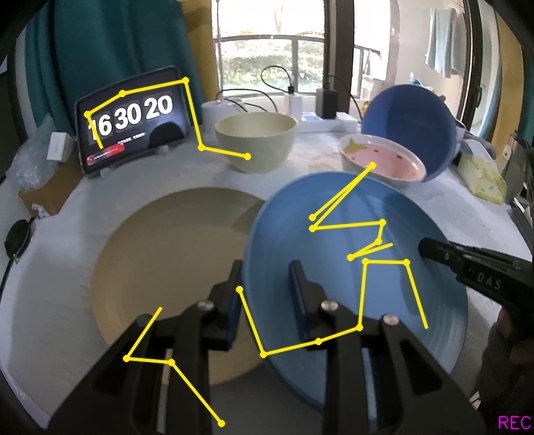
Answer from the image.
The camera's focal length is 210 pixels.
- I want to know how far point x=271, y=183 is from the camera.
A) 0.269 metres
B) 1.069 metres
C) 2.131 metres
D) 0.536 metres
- A)
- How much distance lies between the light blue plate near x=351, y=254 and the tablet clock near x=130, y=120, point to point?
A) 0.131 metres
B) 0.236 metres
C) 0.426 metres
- C)
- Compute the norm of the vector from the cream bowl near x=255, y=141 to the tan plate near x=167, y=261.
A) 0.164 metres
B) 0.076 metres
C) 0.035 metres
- A)
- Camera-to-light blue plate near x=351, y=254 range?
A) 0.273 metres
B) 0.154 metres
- B)
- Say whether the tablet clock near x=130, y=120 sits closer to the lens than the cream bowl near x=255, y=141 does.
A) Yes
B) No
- B)
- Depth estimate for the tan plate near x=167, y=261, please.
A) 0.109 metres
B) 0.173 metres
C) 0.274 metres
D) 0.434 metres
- B)
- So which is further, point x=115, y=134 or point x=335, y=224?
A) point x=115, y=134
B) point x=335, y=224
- A)
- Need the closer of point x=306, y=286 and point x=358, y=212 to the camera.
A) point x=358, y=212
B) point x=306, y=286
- B)
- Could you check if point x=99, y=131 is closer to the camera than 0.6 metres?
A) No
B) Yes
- B)
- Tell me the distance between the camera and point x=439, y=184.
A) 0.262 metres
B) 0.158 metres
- A)
